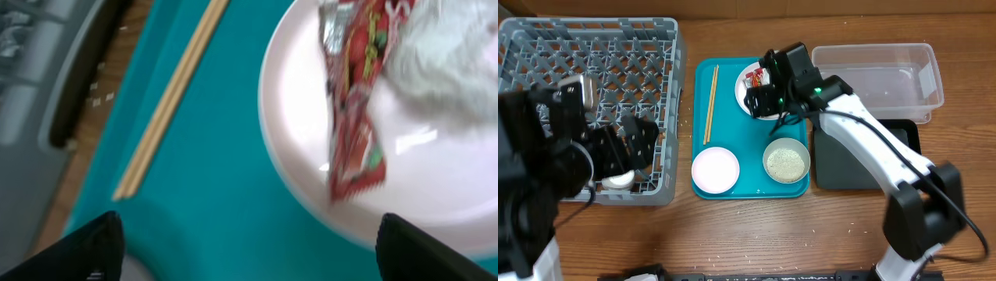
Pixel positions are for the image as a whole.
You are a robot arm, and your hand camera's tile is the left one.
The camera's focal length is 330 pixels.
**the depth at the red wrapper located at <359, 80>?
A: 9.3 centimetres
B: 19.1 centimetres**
B

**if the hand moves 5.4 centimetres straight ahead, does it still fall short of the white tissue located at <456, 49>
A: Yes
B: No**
A

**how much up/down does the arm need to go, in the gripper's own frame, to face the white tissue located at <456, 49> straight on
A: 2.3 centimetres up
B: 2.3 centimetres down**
A

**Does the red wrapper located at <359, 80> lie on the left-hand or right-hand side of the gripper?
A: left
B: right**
B

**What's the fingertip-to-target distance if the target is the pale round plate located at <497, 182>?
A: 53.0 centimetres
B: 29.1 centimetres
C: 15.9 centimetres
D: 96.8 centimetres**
C

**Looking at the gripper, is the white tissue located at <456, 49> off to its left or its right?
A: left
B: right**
B

